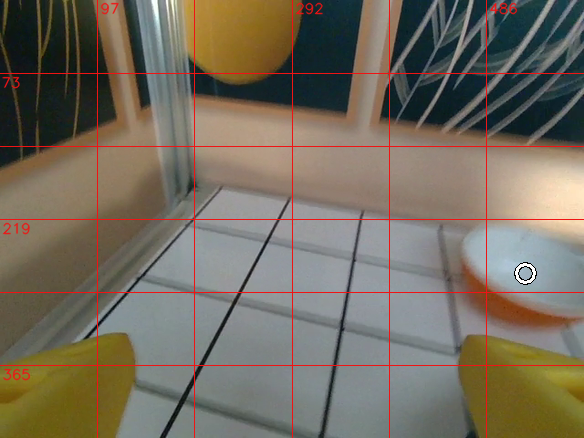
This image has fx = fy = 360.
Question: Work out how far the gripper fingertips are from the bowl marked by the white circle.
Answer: 0.375 metres

